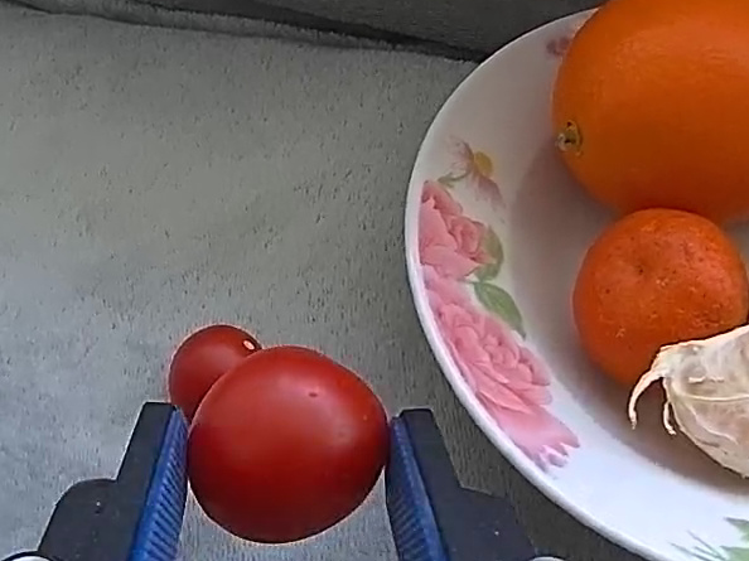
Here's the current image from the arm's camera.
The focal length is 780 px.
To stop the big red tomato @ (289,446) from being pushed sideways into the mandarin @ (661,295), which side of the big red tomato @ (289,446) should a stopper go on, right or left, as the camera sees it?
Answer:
right
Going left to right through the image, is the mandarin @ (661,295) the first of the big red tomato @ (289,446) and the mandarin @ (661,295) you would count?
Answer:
no
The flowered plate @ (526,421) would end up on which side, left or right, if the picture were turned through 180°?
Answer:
left
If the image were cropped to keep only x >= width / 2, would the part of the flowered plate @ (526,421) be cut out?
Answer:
no
